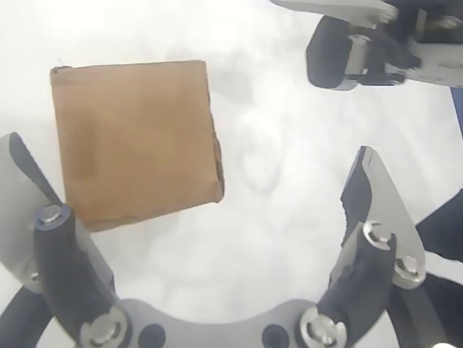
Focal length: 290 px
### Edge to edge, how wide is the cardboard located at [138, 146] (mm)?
About 79 mm across.

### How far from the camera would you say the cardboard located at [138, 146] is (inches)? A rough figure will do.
Depth: 6 in.

